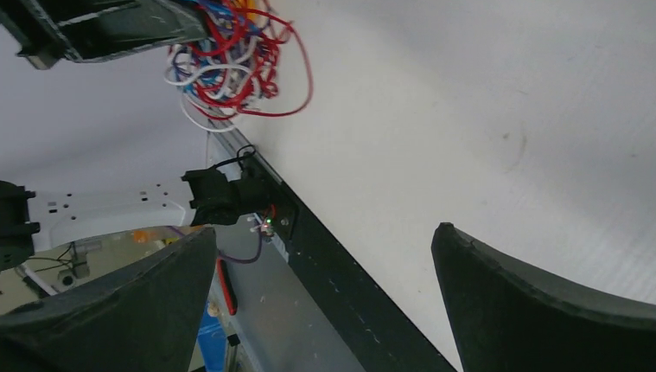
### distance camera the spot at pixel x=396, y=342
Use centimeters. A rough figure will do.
45 cm

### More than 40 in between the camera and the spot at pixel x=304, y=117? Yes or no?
No

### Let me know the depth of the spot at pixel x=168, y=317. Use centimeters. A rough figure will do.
10 cm

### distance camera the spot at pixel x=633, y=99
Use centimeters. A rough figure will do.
23 cm

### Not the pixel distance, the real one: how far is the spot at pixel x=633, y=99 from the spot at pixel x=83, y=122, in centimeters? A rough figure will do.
85 cm

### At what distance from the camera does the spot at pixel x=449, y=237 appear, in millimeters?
131 mm

